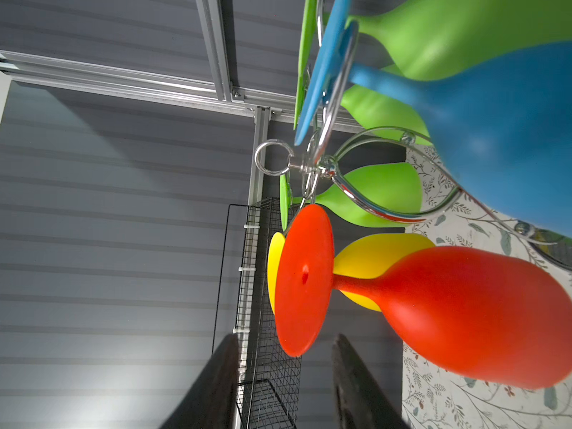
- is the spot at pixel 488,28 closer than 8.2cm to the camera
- No
